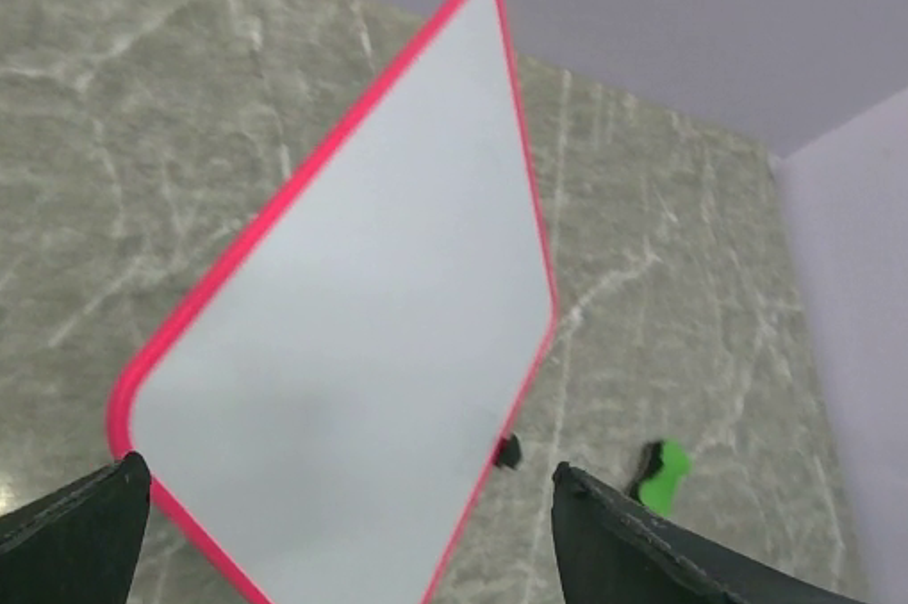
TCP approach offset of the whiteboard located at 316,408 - 0.11 meters
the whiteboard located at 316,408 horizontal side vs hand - Left
